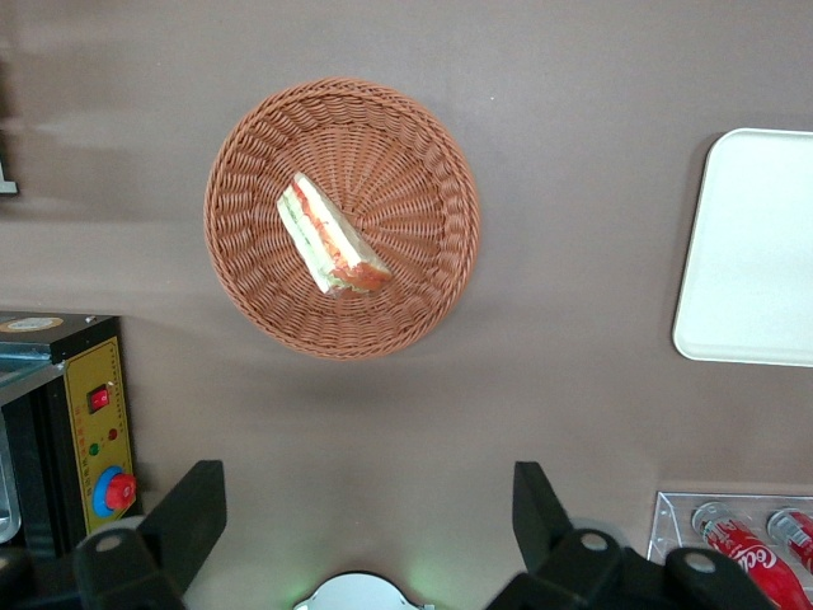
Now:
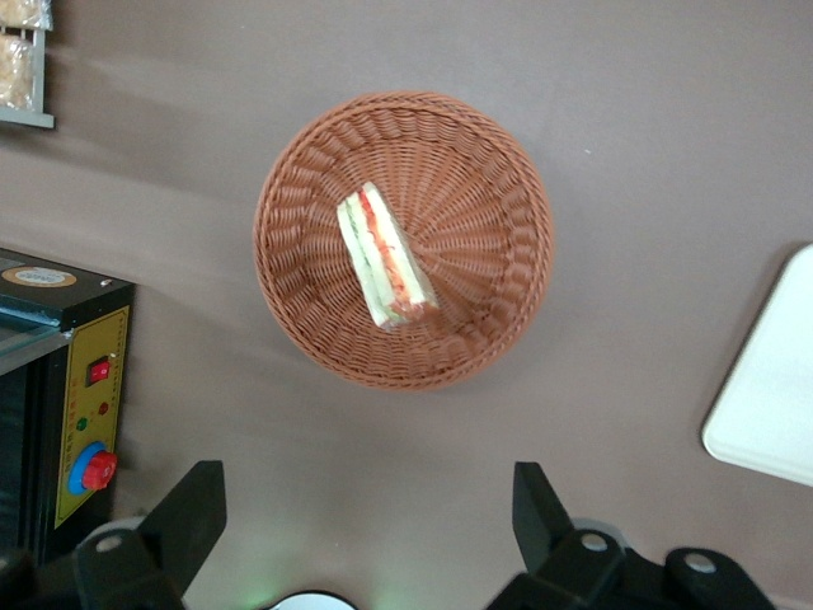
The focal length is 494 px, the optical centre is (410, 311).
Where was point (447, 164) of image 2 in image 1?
[366, 140]
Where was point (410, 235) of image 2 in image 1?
[349, 213]
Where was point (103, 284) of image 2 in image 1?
[88, 320]
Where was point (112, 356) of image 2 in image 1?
[110, 384]
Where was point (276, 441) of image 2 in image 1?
[277, 435]
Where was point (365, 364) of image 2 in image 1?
[335, 340]
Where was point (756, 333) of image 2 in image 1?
[697, 230]
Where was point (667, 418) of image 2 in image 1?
[636, 332]
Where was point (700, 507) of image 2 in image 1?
[692, 412]
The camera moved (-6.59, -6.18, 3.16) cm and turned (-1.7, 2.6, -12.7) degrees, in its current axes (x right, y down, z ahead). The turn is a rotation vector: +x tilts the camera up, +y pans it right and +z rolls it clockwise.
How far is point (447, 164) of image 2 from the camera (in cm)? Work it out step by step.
Match in image 1: (366, 140)
Lens distortion: small
With the camera's turn undone = (366, 140) rotated by (1.7, -2.6, 12.7) degrees = (384, 115)
Parallax in x = 384 - 447 = -63 px
Pixels from centre = 384 - 410 = -26 px
Depth = (focal length * move right - pixels from centre * move ahead) / parallax = (494 * (-6.59) - (-26) * 3.16) / (-63) = (-3255.46 - (-82.16)) / (-63) = -3173.3 / (-63) = 50.4 cm
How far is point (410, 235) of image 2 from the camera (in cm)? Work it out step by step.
Match in image 1: (349, 213)
Lens distortion: small
With the camera's turn undone = (349, 213) rotated by (1.7, -2.6, 12.7) degrees = (351, 184)
Parallax in x = 351 - 410 = -59 px
Pixels from centre = 351 - 410 = -59 px
Depth = (focal length * move right - pixels from centre * move ahead) / parallax = (494 * (-6.59) - (-59) * 3.16) / (-59) = (-3255.46 - (-186.44)) / (-59) = -3069.02 / (-59) = 52.0 cm
